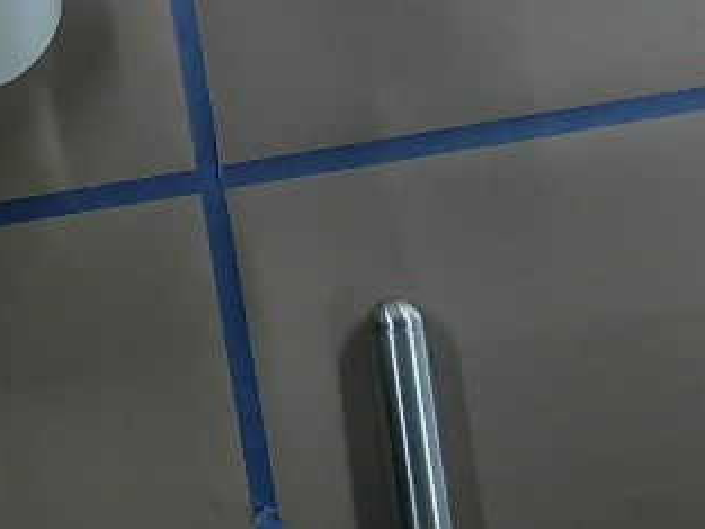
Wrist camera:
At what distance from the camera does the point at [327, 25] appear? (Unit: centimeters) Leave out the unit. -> 42.6
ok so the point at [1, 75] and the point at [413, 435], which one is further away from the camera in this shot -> point at [413, 435]
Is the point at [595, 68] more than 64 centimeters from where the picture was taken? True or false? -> false
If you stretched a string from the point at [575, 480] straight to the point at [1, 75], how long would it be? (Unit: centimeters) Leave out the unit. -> 26.8
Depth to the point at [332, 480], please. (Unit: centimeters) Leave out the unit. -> 42.2
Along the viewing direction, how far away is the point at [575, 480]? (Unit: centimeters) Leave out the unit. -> 43.2
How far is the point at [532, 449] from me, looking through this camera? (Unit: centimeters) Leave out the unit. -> 43.1
